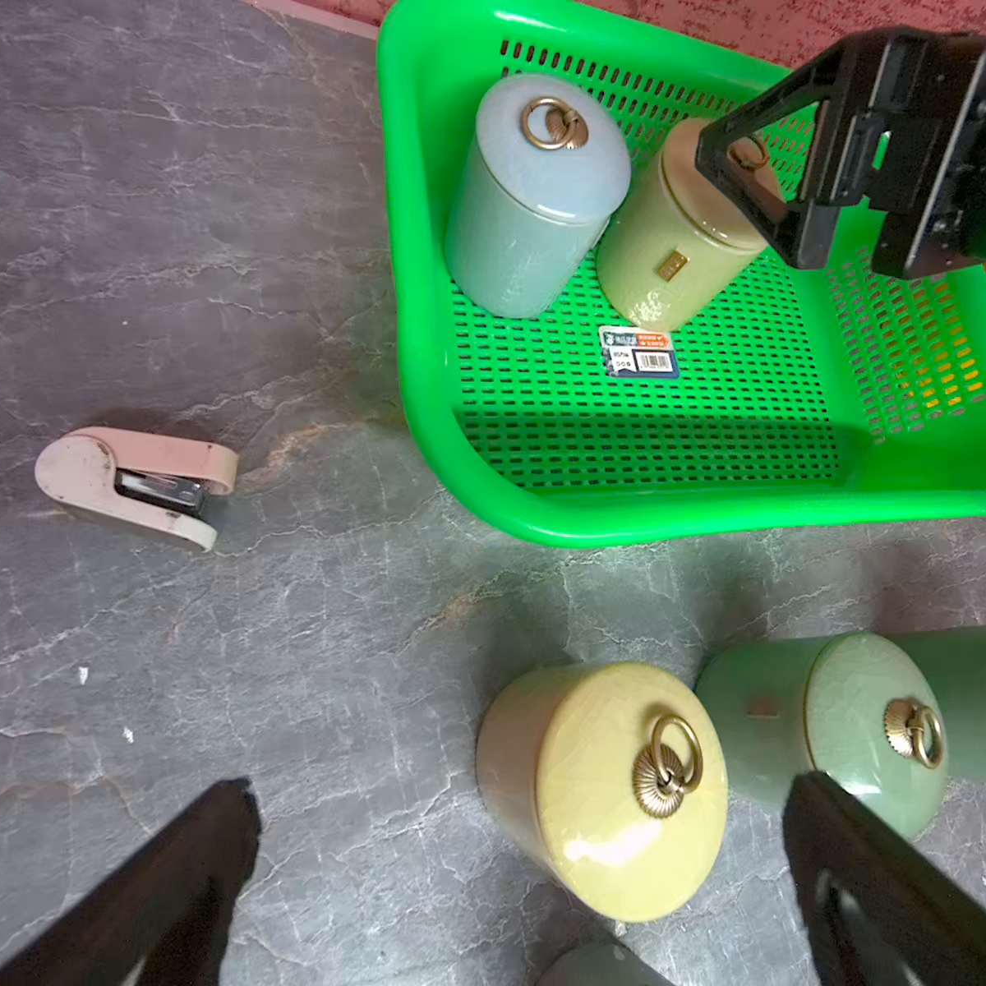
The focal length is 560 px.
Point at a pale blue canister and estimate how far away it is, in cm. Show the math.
Pixel: (545, 176)
Opposite edges: (460, 179), (609, 217)
Apparent size = √((609 - 460)² + (217 - 179)²) = 154 px
Actual size ≈ 7.5 cm
Depth = focal length × actual size / apparent size = 560 × 7.5 / 154 = 27.3 cm
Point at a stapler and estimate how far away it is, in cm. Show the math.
Pixel: (124, 477)
Opposite edges: (120, 525), (146, 433)
Apparent size = √((146 - 120)² + (525 - 433)²) = 96 px
Actual size ≈ 3.7 cm
Depth = focal length × actual size / apparent size = 560 × 3.7 / 96 = 21.6 cm
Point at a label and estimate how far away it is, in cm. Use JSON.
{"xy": [638, 354], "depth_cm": 36.3}
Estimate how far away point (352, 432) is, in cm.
28.8
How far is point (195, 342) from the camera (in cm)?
27.3
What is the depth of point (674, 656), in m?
0.316
